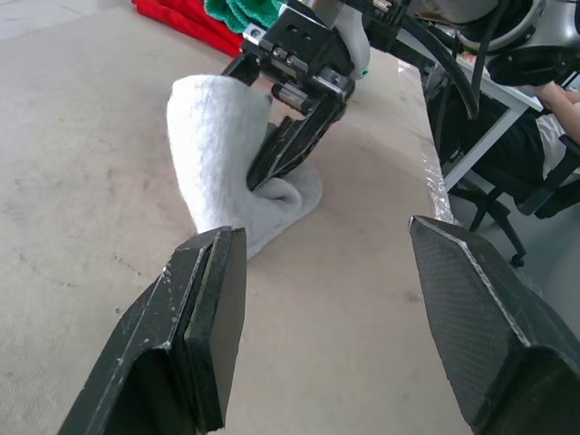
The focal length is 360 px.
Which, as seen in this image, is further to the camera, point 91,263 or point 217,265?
point 91,263

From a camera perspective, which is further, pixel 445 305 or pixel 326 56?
pixel 326 56

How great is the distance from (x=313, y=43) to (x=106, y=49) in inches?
6.70

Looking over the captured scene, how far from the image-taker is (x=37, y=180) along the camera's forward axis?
0.173 meters

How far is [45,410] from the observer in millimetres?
115

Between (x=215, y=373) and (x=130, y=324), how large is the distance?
0.055ft

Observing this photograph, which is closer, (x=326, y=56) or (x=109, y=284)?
(x=109, y=284)

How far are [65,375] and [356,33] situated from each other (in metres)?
0.232

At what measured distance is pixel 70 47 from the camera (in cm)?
25.7

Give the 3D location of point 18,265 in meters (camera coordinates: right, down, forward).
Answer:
(-0.110, 0.020, 0.143)

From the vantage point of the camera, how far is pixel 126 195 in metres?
0.188

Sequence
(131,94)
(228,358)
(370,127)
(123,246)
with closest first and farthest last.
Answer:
(228,358), (123,246), (131,94), (370,127)

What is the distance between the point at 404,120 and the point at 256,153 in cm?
29.5

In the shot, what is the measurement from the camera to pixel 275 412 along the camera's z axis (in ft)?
0.461

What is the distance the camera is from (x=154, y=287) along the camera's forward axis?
0.066m

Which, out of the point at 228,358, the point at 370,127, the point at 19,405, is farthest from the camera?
the point at 370,127

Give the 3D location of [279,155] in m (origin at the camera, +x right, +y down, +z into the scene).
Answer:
(-0.006, -0.034, 0.201)

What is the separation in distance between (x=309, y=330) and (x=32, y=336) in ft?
0.369

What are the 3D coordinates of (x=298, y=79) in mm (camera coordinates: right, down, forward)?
(5, -84, 218)

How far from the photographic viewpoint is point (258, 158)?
200 millimetres

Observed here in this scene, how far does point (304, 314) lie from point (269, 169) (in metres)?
0.079

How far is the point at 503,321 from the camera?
0.192 feet

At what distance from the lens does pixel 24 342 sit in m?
0.126
